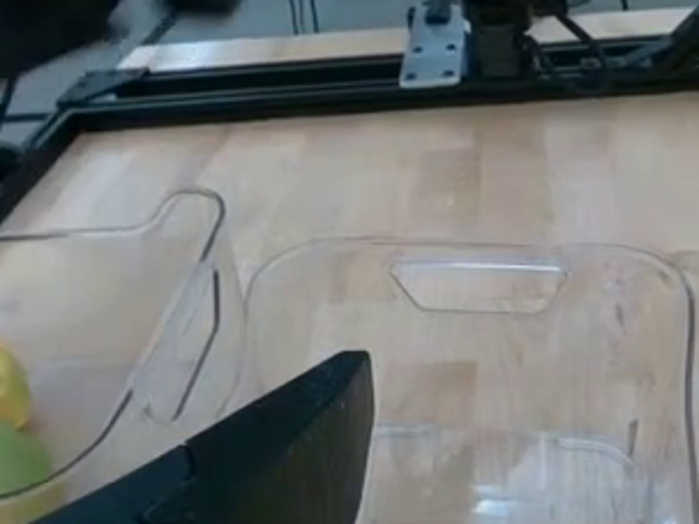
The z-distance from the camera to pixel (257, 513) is 7.2 cm.
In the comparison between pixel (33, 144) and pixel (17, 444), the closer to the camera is pixel (17, 444).
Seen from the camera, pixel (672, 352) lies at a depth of 35.3 cm.
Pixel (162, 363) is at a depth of 42.5 cm.
